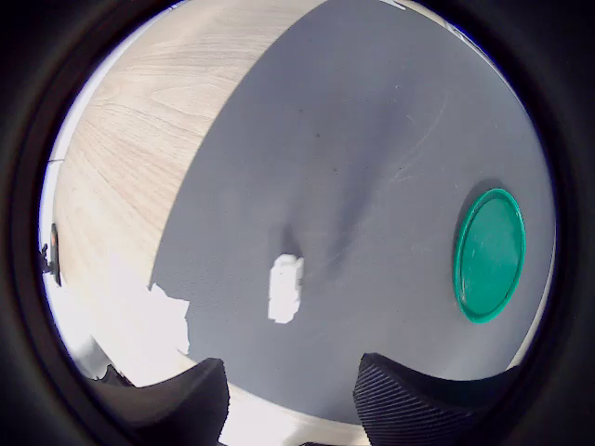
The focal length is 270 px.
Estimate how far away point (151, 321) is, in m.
0.140
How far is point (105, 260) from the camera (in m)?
0.144
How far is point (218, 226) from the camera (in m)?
0.131
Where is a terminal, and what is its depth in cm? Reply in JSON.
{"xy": [285, 289], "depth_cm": 12.5}
